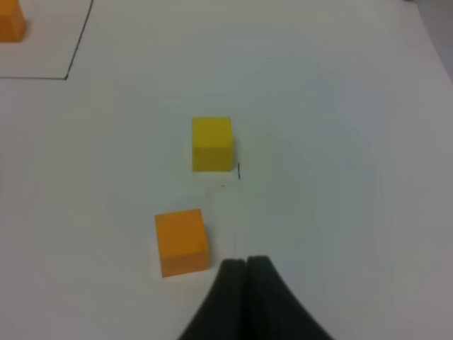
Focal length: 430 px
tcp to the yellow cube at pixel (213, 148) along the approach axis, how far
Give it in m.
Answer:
Something like 0.299 meters.
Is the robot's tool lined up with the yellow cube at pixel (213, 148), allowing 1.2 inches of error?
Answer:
no
